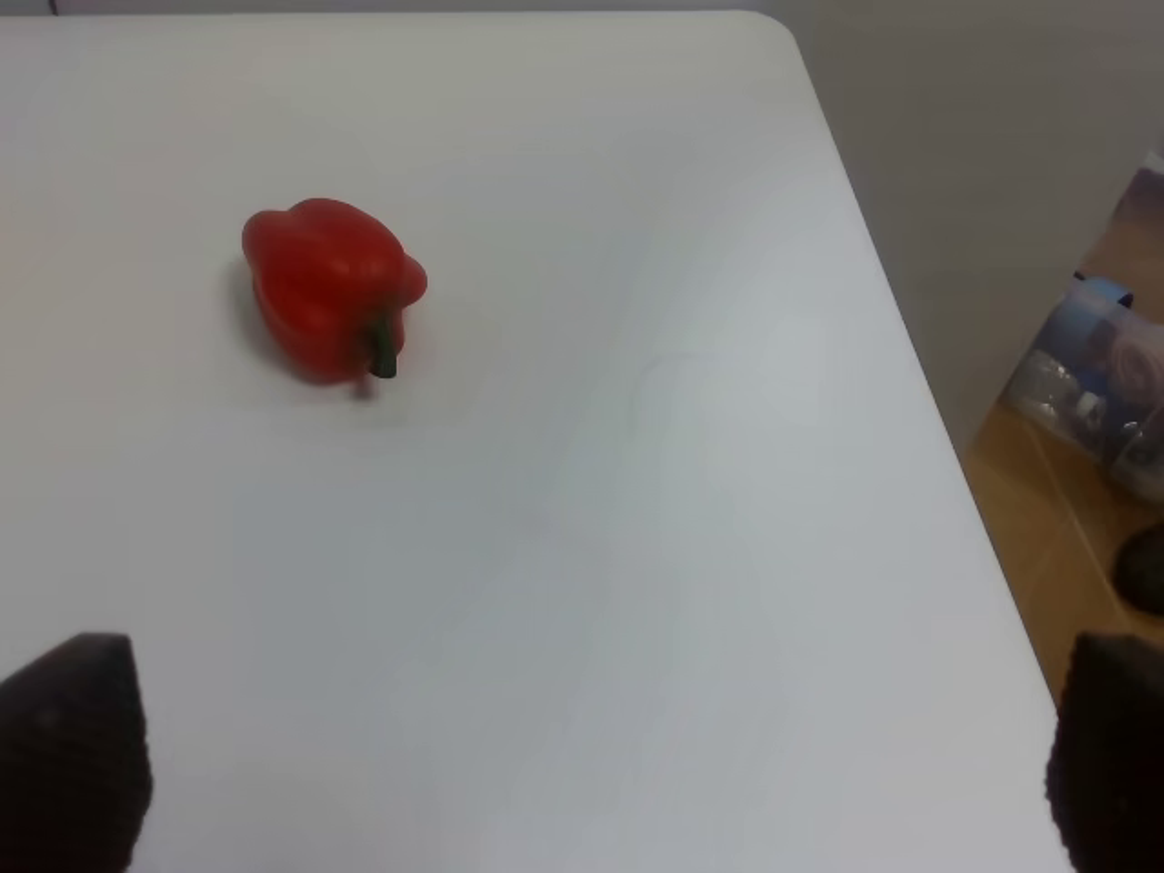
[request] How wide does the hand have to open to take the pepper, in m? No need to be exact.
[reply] 0.06 meters
